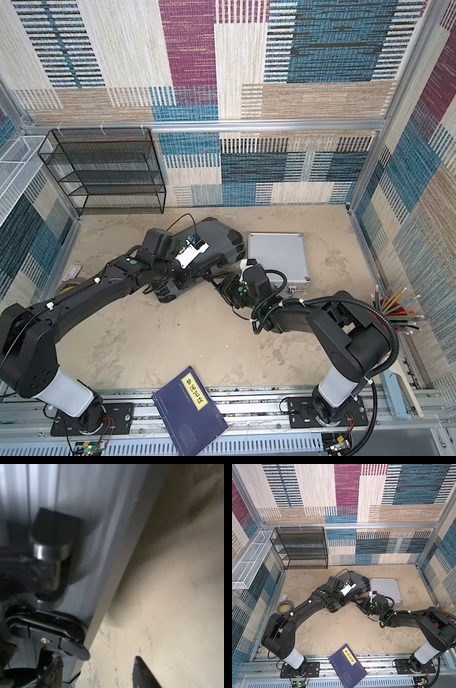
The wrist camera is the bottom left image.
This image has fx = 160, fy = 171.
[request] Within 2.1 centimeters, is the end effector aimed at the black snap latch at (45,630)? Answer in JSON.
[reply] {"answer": false}
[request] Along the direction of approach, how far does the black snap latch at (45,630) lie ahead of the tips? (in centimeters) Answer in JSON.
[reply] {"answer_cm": 1.4}
